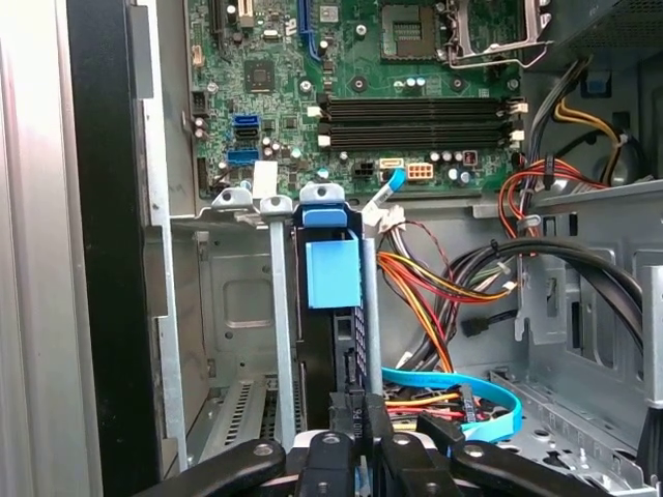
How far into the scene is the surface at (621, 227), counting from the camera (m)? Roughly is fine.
That's 0.22 m.

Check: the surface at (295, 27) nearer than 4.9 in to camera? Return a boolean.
false

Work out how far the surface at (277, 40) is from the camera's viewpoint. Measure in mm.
About 293 mm.

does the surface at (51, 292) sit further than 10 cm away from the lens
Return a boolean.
true

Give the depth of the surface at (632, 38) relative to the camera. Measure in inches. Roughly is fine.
Its depth is about 11 in.

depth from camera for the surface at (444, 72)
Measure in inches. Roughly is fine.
12 in from the camera.

